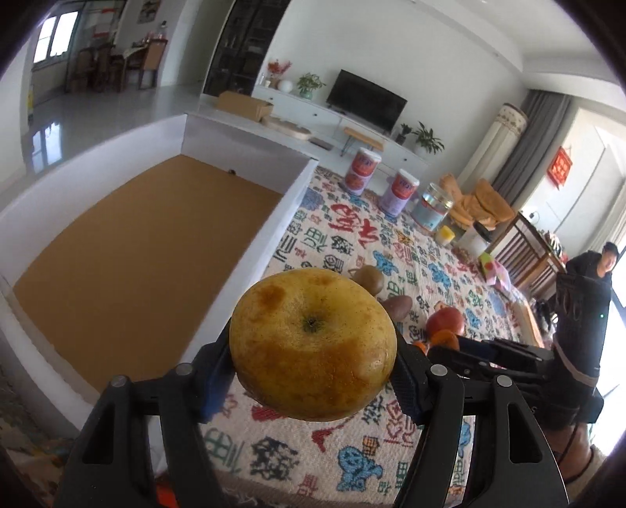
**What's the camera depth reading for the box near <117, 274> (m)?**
0.22 metres

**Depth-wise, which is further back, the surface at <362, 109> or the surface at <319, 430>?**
the surface at <362, 109>

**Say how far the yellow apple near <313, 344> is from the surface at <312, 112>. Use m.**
3.02 metres

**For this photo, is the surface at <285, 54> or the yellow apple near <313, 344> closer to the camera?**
the yellow apple near <313, 344>

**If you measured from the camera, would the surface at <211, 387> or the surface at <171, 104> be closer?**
the surface at <211, 387>

